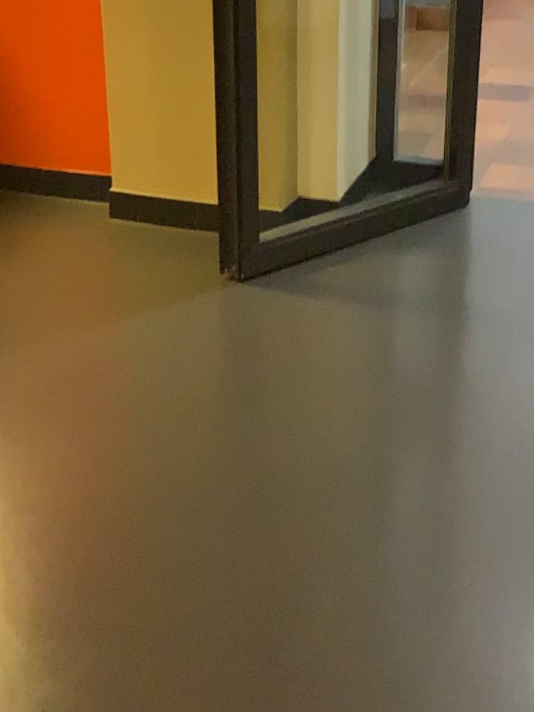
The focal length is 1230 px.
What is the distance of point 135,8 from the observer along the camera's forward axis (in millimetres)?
3454

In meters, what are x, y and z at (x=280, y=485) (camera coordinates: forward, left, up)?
(2.47, -0.03, -0.25)

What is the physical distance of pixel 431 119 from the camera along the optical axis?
182 inches

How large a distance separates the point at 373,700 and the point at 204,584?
0.39m

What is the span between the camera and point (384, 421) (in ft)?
8.78

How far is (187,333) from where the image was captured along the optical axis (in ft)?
10.00

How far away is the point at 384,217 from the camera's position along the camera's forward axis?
364 cm

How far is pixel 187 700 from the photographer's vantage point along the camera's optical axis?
1948 millimetres

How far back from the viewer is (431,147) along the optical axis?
440cm

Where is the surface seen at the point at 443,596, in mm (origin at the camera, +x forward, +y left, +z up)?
(2169, -298, -403)

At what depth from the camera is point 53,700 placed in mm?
1954

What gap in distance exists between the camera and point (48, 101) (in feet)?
12.4

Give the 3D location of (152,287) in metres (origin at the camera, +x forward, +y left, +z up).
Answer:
(3.29, 0.31, 0.18)
